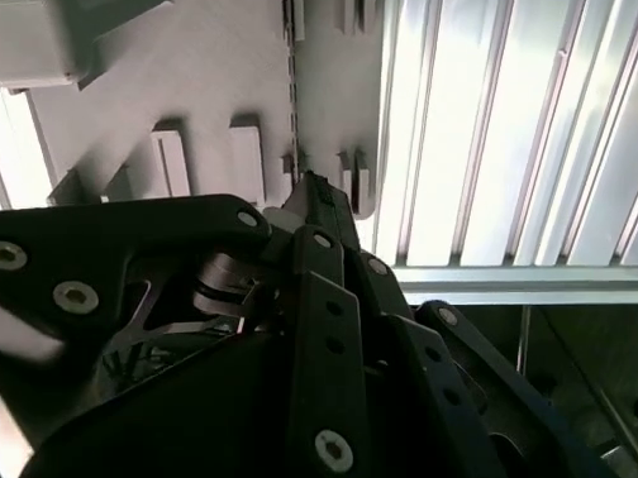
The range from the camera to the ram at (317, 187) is 6.1 inches.
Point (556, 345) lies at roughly 54.2 inches from the camera.
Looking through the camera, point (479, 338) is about 4.7 inches away.
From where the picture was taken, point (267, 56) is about 11.1 inches away.
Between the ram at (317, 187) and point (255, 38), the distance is 6.3 inches.
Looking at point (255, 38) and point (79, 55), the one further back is point (255, 38).
